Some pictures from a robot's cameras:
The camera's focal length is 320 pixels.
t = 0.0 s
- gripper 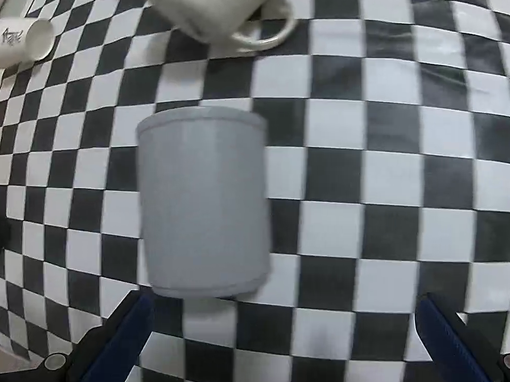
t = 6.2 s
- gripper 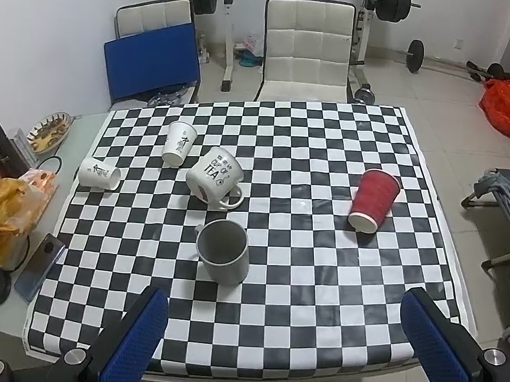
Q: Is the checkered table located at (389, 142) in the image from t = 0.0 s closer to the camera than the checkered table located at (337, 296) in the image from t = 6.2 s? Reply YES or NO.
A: YES
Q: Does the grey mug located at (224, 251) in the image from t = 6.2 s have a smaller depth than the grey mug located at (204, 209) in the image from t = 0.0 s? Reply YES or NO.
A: NO
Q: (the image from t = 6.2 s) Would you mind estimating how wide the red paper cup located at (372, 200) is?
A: About 80 millimetres
